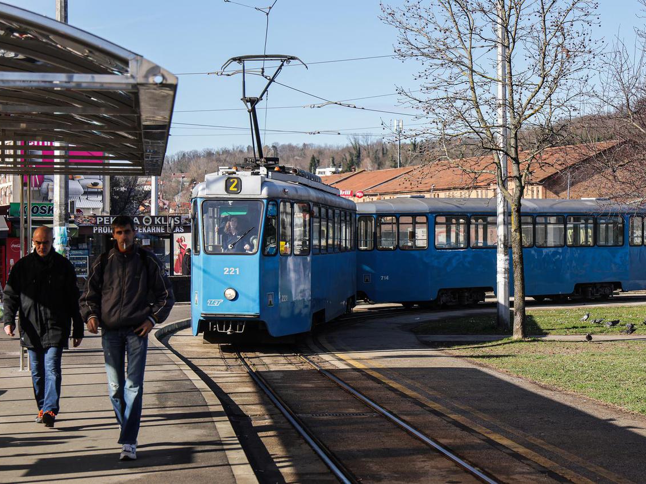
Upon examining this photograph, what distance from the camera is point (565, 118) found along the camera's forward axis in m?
17.5

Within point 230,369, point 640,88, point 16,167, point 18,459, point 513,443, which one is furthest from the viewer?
point 640,88

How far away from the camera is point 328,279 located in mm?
19235

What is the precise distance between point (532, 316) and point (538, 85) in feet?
25.1

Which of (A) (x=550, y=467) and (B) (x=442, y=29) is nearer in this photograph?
(A) (x=550, y=467)

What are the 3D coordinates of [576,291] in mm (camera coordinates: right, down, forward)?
(8904, 1757, 30010)

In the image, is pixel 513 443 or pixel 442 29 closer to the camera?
pixel 513 443

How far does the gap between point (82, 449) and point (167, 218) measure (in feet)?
78.8

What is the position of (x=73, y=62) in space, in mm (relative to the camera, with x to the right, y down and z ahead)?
(-1934, -1389, 6674)

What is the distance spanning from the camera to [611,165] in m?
17.7

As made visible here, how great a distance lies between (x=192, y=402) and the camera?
9.93 m

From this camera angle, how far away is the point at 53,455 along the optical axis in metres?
7.21

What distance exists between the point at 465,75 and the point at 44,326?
38.9 feet

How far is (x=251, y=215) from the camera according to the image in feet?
51.5

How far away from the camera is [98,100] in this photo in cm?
740

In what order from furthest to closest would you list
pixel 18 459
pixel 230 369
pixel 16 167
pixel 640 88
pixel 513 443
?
pixel 640 88
pixel 230 369
pixel 16 167
pixel 513 443
pixel 18 459

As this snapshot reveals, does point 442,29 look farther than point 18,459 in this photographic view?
Yes

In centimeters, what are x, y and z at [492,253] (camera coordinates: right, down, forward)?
(547, 38, 2754)

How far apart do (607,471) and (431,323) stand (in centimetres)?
1465

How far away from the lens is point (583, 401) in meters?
11.0

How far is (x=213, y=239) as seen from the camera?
15818 mm

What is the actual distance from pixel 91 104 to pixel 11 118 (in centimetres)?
124

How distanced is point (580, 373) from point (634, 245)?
62.7 feet
